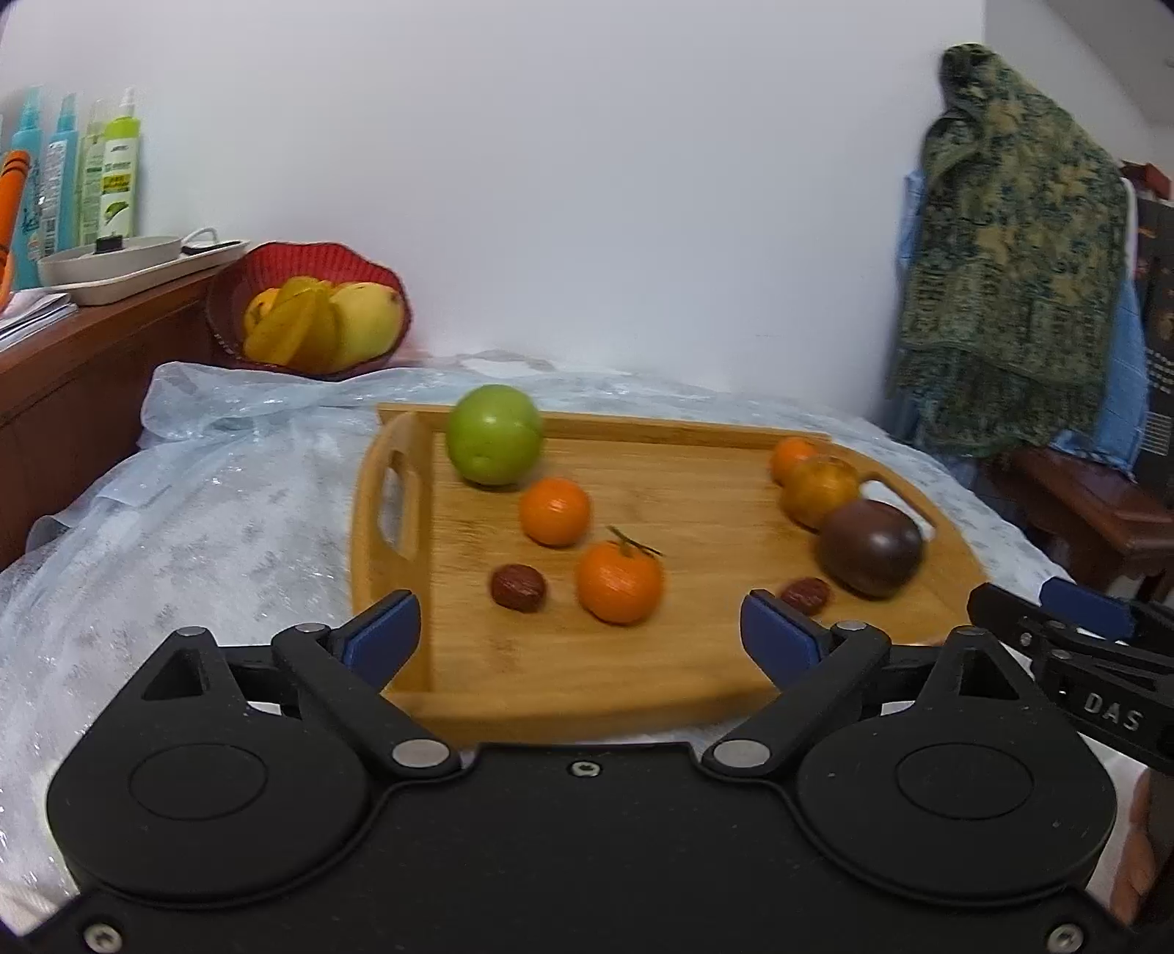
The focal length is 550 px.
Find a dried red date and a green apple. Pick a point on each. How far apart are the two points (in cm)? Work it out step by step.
Dried red date: at (517, 587), depth ≈ 23.2 cm
Green apple: at (495, 434), depth ≈ 30.0 cm
Offset in the image plane ≈ 7.2 cm
Depth offset = 30.0 − 23.2 = 6.8 cm
Straight-line distance = √(offset in the image plane² + depth offset²) = √(7.2² + 6.8²) = 9.9 cm
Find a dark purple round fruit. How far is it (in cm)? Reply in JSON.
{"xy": [871, 547], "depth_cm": 26.7}
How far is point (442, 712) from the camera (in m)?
0.162
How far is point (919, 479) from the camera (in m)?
0.509
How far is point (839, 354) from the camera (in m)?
0.770
